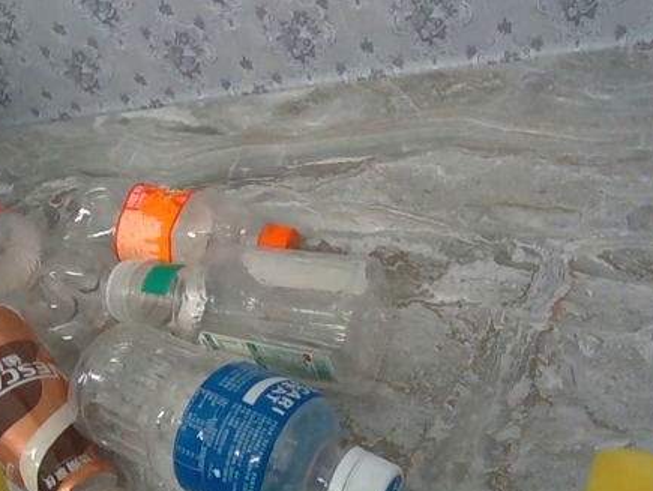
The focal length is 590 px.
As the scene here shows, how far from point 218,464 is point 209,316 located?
0.290ft

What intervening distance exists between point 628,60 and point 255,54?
309 millimetres

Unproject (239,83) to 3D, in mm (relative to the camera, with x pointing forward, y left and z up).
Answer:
(573, 86, 158)

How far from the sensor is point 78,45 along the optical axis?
566 millimetres

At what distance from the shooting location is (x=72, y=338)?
1.143 ft

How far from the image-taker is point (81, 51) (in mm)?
571

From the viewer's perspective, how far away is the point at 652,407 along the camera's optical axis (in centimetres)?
27.0

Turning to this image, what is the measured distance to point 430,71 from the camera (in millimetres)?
504

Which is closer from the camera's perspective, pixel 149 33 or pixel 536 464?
pixel 536 464

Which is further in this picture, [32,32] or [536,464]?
[32,32]

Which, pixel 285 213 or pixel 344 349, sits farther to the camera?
pixel 285 213

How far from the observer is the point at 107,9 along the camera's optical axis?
0.535 meters

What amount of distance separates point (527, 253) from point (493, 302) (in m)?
0.041

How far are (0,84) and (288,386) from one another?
547mm

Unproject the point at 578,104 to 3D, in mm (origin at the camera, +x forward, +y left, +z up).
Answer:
(431, -180, 101)

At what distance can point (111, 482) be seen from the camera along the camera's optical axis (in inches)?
10.76

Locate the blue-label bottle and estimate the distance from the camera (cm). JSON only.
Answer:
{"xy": [252, 445], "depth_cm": 22.8}

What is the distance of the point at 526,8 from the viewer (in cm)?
48.6
